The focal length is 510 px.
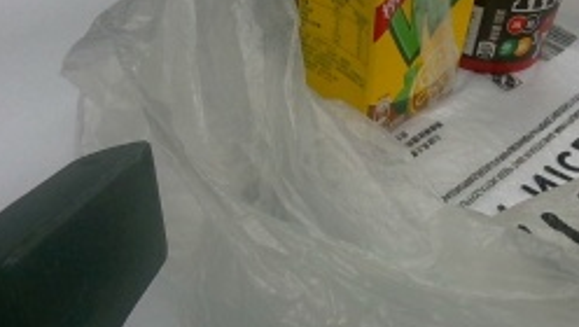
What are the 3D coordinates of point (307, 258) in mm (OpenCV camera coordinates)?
(4, 18, 97)

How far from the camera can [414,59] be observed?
0.201 m

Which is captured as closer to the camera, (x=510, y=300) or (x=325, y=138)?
(x=510, y=300)

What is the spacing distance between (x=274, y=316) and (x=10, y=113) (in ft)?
0.645

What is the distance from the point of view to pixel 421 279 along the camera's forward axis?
0.380 ft

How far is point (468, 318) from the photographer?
4.14 inches

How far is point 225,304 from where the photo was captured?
3.90 inches

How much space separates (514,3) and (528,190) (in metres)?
0.089

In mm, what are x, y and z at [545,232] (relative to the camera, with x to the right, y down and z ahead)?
(76, 21, 142)

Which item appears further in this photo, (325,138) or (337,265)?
(325,138)

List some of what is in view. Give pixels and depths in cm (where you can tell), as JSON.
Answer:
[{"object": "yellow drink carton", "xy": [388, 3], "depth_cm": 17.3}, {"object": "clear plastic bag", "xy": [342, 293]}]

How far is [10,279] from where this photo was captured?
6.0cm

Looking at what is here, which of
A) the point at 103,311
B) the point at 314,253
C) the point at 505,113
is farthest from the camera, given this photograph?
the point at 505,113

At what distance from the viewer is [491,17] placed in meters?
0.229

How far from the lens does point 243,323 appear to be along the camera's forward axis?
0.096 metres

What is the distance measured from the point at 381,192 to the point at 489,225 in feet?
0.108

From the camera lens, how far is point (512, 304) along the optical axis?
10.8 centimetres

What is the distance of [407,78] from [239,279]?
0.135 meters
